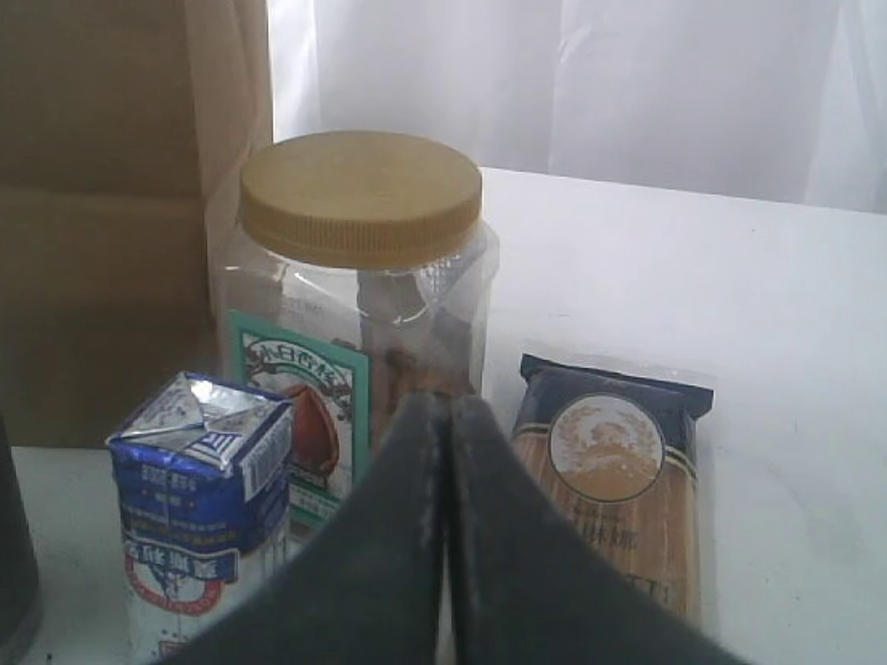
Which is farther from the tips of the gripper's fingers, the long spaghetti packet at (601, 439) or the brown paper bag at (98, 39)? the long spaghetti packet
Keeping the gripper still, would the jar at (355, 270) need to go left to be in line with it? no
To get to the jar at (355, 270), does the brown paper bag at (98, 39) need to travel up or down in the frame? down
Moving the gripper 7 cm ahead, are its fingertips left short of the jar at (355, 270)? yes
